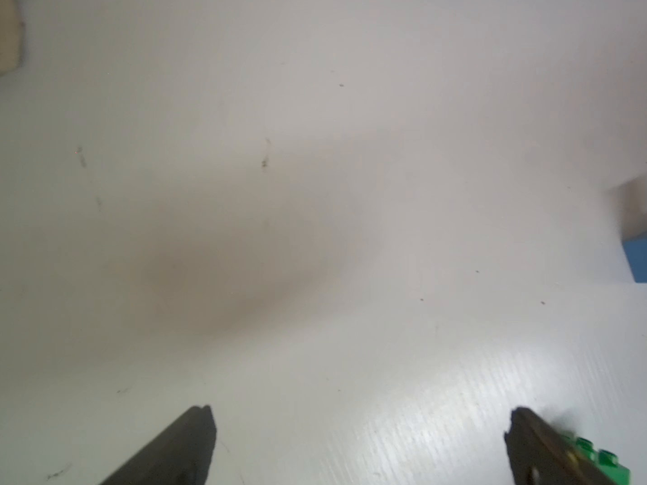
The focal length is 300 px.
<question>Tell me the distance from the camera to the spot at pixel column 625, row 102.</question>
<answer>0.220 meters</answer>
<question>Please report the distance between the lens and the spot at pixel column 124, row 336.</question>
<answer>0.177 meters</answer>
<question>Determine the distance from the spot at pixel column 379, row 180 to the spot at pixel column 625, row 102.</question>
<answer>0.219 meters</answer>
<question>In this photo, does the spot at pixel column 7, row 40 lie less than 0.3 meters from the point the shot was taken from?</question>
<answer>yes</answer>
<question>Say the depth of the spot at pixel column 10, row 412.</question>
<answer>0.170 meters</answer>
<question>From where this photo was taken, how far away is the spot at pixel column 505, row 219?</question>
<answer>0.200 meters</answer>
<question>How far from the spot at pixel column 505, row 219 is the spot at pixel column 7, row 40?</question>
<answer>0.307 meters</answer>
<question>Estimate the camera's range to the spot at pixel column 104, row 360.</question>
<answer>0.175 meters</answer>
